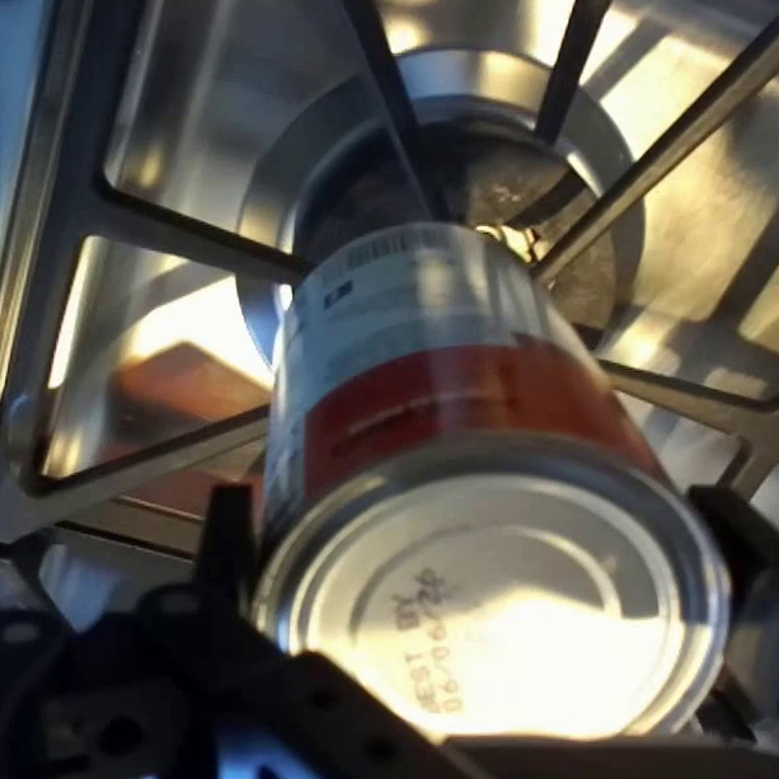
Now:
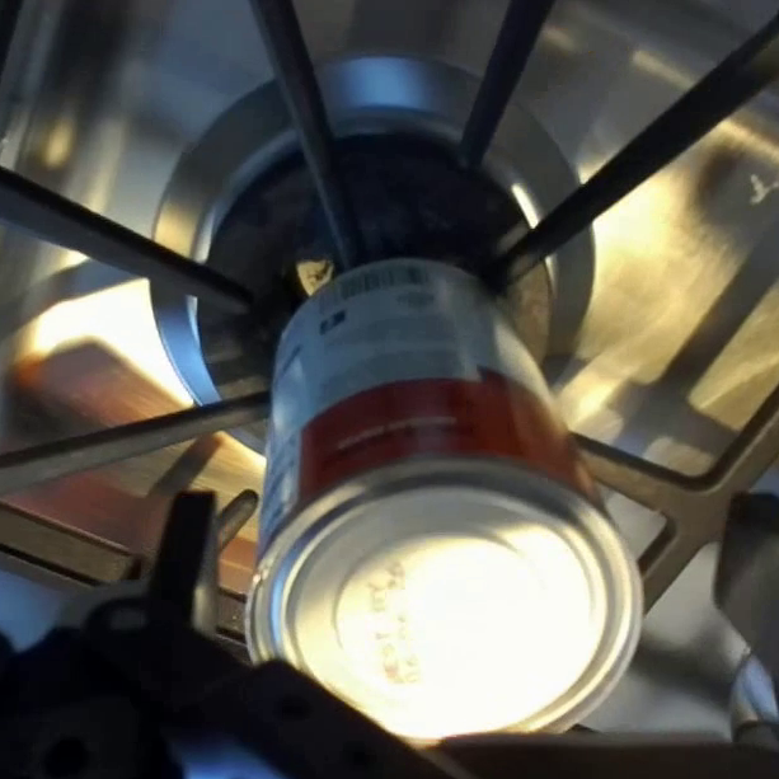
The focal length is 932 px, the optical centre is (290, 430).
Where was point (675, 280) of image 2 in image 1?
[720, 223]
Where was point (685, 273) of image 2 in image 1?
[729, 216]
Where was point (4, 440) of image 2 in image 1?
[112, 446]
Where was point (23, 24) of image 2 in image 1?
[132, 61]
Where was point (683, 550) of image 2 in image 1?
[760, 468]
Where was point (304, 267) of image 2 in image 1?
hidden
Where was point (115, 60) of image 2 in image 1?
[193, 80]
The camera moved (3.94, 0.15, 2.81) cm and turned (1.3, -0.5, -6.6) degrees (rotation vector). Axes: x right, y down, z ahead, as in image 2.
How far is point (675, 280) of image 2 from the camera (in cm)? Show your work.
Match in image 1: (720, 223)
Lens distortion: small
With the camera's turn undone = (720, 223) rotated by (-1.3, 0.5, 6.6) degrees = (748, 295)
Shift in x = 748 - 675 = 73 px
Pixels from centre = 748 - 290 = 458 px
Depth = (focal length * move right - pixels from centre * move ahead) / shift = (932 * 3.94 - 458 * 2.81) / 73 = (3672.08 - 1286.98) / 73 = 2385.1 / 73 = 32.7 cm
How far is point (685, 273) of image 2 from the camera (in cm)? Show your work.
Match in image 1: (729, 216)
Lens distortion: small
With the camera's turn undone = (729, 216) rotated by (-1.3, 0.5, 6.6) degrees = (758, 289)
Shift in x = 758 - 685 = 73 px
Pixels from centre = 758 - 290 = 468 px
Depth = (focal length * move right - pixels from centre * move ahead) / shift = (932 * 3.94 - 468 * 2.81) / 73 = (3672.08 - 1315.08) / 73 = 2357 / 73 = 32.3 cm
